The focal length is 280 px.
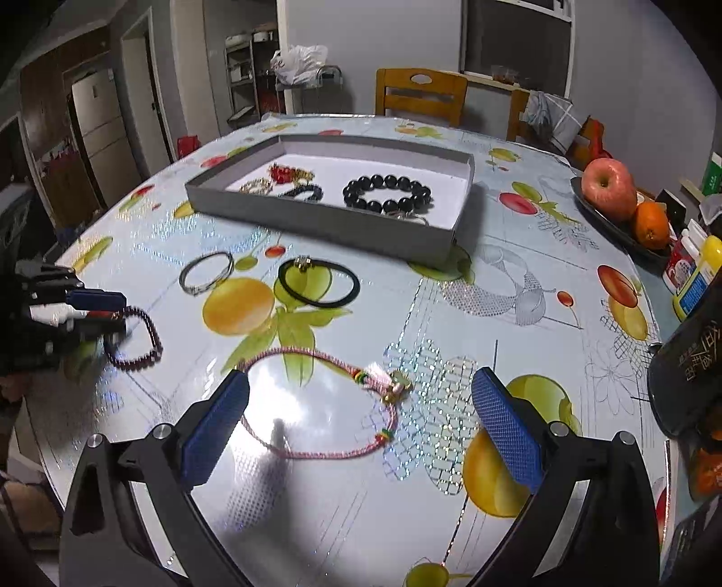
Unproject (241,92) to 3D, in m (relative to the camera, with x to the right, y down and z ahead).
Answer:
(-1.124, -1.959, 1.972)

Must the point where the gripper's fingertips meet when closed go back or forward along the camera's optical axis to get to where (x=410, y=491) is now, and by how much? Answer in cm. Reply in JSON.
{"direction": "back", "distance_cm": 2.7}

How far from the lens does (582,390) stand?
4.99 inches

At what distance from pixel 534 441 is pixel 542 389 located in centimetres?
9.2

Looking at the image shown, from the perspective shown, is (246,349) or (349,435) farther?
(246,349)

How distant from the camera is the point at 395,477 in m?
0.11

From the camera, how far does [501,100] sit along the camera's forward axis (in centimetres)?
89.8

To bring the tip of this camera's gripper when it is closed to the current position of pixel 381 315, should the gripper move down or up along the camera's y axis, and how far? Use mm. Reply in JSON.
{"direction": "up", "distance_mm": 24}

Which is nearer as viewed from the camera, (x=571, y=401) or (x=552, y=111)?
(x=571, y=401)

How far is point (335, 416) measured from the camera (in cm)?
13.0

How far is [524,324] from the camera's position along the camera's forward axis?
166 mm

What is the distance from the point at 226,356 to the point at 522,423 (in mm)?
157

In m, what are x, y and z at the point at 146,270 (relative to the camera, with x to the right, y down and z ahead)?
(-0.207, -0.025, 0.215)

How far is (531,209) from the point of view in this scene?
0.28 m

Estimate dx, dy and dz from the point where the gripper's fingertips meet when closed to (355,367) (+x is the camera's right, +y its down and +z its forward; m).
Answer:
(-0.002, 0.003, 0.020)

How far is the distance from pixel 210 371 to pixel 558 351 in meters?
0.22

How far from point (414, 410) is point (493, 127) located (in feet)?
4.47

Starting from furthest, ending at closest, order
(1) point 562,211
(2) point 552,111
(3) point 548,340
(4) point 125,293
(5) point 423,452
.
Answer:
(2) point 552,111, (1) point 562,211, (4) point 125,293, (3) point 548,340, (5) point 423,452

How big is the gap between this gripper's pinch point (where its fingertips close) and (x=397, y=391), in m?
0.02

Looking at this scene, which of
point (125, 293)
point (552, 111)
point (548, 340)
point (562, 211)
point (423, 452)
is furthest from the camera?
point (552, 111)

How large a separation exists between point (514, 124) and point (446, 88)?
0.32 m

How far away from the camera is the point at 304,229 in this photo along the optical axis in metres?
0.23

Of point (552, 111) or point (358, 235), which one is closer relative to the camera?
point (358, 235)

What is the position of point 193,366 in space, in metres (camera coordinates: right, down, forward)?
(-0.102, 0.044, 0.148)

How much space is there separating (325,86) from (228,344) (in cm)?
133.6

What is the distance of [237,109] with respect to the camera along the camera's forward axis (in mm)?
2079

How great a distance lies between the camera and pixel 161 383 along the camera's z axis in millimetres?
138
